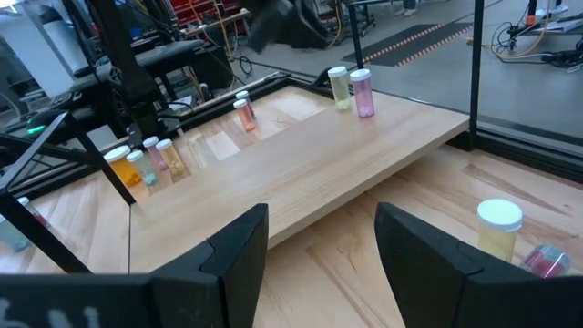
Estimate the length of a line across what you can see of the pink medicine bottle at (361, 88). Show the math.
Actual size ≈ 6.4 cm
Endpoints: (359, 69), (364, 116)
Size in the image = √((364 − 359)² + (116 − 69)²) = 47 px
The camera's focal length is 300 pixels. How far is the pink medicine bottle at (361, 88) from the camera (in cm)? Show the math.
Distance from the camera = focal length × actual size / size in the image = 300 × 6.4 / 47 = 40.9 cm
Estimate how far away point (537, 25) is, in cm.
269.7
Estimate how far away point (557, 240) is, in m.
0.239
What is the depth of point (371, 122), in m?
0.401
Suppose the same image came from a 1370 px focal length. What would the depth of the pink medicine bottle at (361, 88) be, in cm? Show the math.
Distance from the camera = focal length × actual size / size in the image = 1370 × 6.4 / 47 = 186.6 cm
